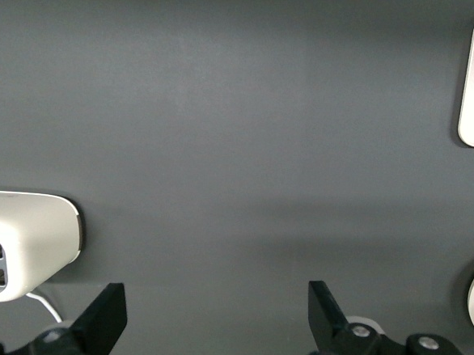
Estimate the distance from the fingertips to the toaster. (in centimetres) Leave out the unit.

40.1

